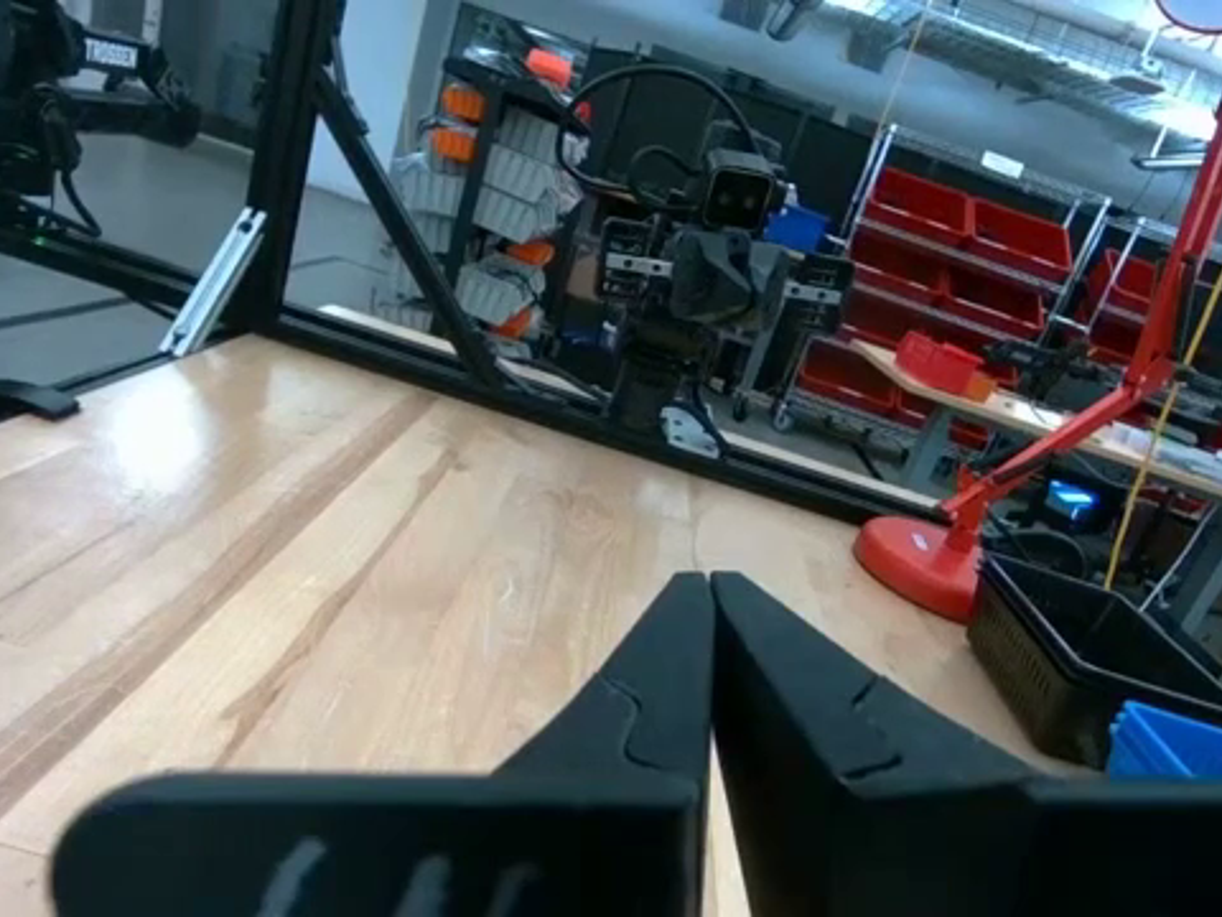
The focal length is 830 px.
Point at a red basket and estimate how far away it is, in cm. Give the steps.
Position in the image: (1019, 240)
Opposite edges: (974, 227), (1071, 257)
Size in pixels = √((1071 - 974)² + (257 - 227)²) = 102 px
True size ≈ 43.4 cm
Depth = focal length × true size / size in pixels = 830 × 43.4 / 102 = 353.2 cm
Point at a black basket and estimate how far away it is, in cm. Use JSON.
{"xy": [1093, 671], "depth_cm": 45.1}
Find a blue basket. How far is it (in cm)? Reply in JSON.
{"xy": [1167, 747], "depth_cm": 37.2}
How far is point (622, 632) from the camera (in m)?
0.462
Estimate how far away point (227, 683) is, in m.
0.328
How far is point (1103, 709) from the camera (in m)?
0.461
